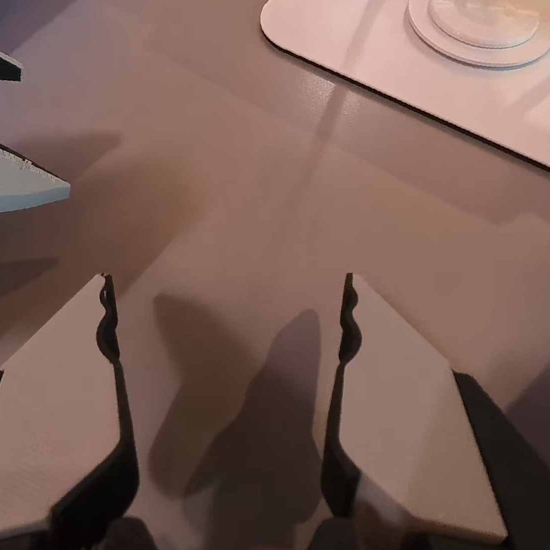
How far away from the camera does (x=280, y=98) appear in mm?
233

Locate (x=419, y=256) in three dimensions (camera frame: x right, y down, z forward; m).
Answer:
(0.064, -0.007, 0.195)

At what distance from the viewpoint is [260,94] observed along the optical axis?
0.767 feet

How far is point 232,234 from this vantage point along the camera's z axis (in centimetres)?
18.9

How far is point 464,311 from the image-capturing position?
184mm

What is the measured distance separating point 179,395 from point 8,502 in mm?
97

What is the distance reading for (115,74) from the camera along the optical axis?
23.0cm

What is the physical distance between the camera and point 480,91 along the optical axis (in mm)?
245

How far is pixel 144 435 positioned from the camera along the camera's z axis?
0.14 metres

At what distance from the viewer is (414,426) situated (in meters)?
0.08

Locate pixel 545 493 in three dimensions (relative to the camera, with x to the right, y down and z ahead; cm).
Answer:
(4.3, 3.6, 6.8)

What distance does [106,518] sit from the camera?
0.209 feet

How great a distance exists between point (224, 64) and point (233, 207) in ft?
0.33

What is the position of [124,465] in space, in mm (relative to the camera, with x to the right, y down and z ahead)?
(-27, 33, 65)
